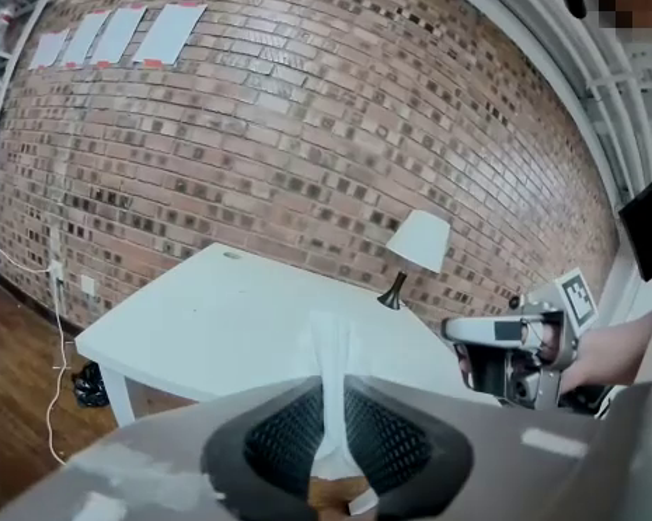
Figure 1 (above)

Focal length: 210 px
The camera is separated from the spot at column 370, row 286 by 35 inches.
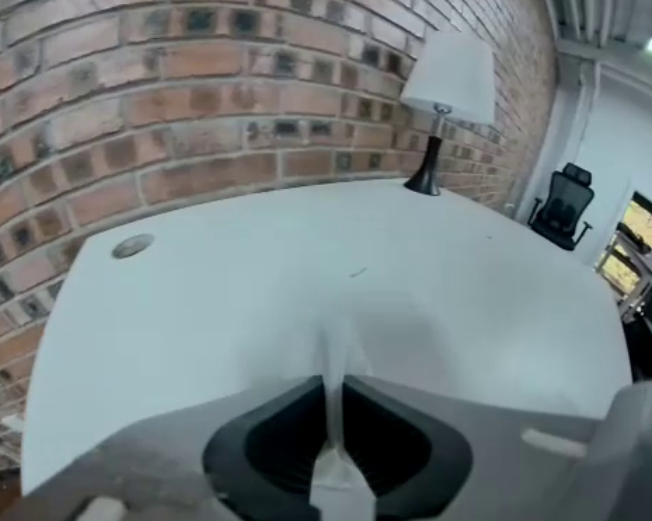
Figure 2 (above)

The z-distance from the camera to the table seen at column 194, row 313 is 6 inches.
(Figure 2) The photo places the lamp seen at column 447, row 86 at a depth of 12 inches.
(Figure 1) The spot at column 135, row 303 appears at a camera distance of 11 inches.
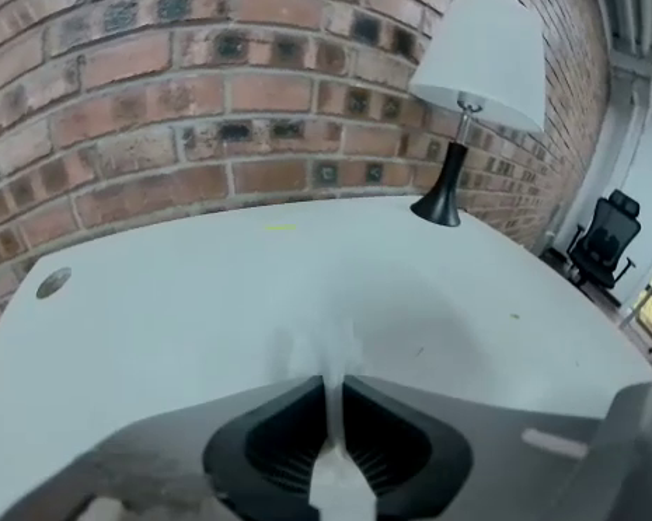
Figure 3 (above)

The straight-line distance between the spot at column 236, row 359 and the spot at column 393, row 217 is 12 inches.
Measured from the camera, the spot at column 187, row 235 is 10 inches away.
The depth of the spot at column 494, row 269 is 10 inches.
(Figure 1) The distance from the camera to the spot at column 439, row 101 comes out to 28 inches.
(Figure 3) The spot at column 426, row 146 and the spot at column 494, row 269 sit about 12 inches from each other.
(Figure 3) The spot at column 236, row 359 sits 5 inches from the camera.
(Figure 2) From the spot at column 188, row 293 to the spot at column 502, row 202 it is 87 inches.
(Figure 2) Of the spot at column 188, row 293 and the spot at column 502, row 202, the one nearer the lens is the spot at column 188, row 293.
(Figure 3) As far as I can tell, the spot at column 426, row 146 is 16 inches from the camera.
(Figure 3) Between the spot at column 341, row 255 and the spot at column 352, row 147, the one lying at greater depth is the spot at column 352, row 147.
